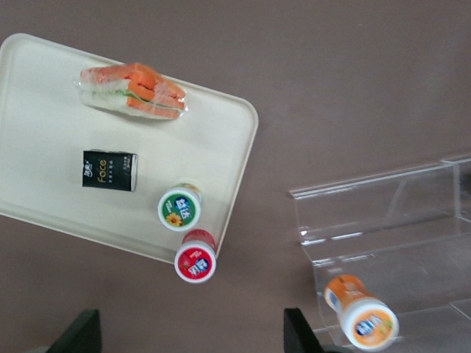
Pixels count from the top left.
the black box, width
approximately 69 millimetres
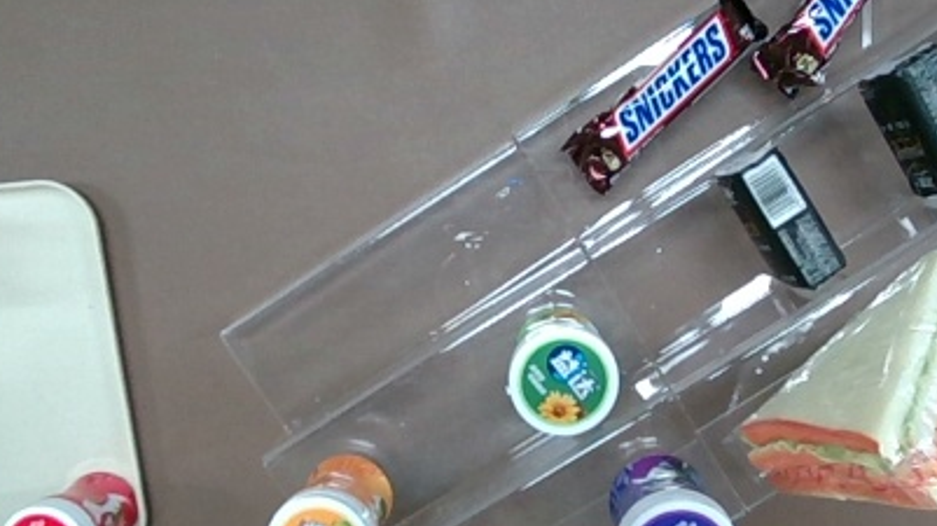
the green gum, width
approximately 54 millimetres
